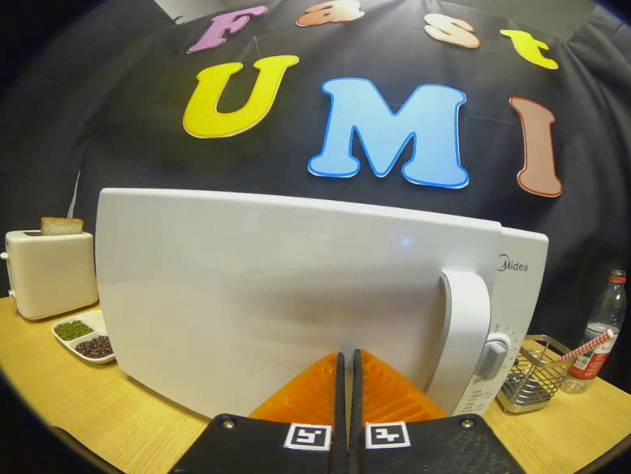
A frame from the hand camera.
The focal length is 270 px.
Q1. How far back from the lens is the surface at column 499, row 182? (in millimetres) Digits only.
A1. 455

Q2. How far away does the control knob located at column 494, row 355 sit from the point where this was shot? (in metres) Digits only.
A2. 0.141

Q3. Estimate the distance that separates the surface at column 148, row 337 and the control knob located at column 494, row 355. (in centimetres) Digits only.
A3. 27.2

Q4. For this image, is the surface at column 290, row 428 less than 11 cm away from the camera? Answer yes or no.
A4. Yes.

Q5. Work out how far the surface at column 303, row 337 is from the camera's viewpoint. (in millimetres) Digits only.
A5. 149

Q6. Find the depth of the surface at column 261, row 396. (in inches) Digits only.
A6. 6.1

